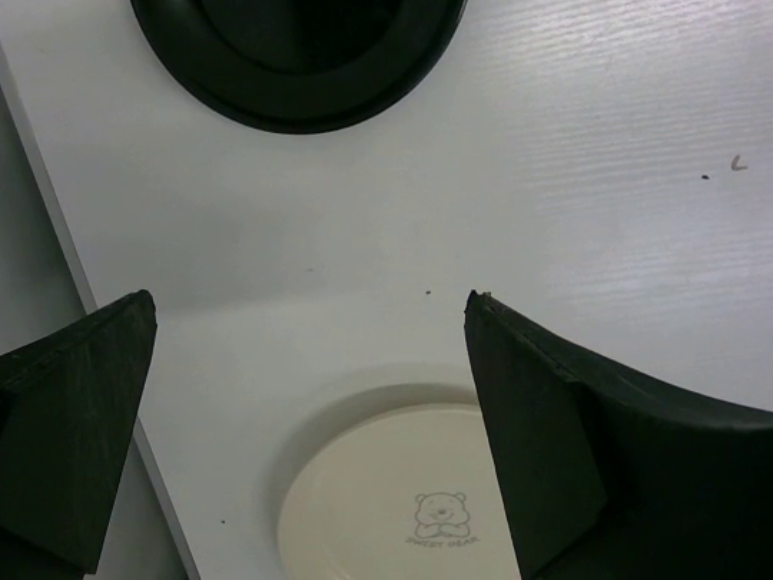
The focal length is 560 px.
<question>How far forward, along the gripper's axis, is the round cream plate near 395,501 from the tips of the jaws? Give it in cm. Tell me briefly.</question>
<answer>Approximately 1.5 cm.</answer>
<question>sideways offset the black plate near 297,7 vs gripper
Give it in cm. Tell me briefly.</question>
<answer>From here, 0.8 cm to the left.</answer>
<question>Sideways move to line up with the round cream plate near 395,501, please. Give it in cm. Tell me briefly.</question>
<answer>I'd say 4.5 cm to the right.</answer>
<question>How far ahead along the tool axis is the black plate near 297,7 from the TCP? Give it in cm. Tell me briefly.</question>
<answer>The black plate near 297,7 is 15.6 cm ahead.</answer>
